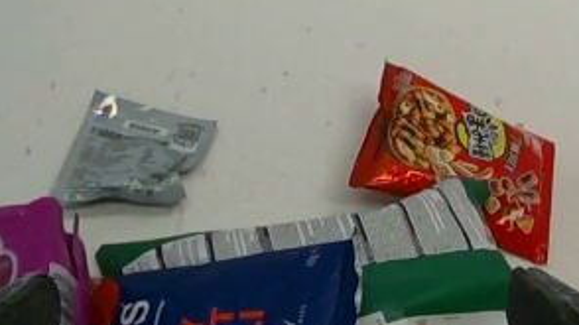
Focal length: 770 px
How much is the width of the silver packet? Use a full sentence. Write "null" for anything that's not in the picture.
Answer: In reality, the silver packet is 0.080 m wide.
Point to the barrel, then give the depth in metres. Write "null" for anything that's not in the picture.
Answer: null
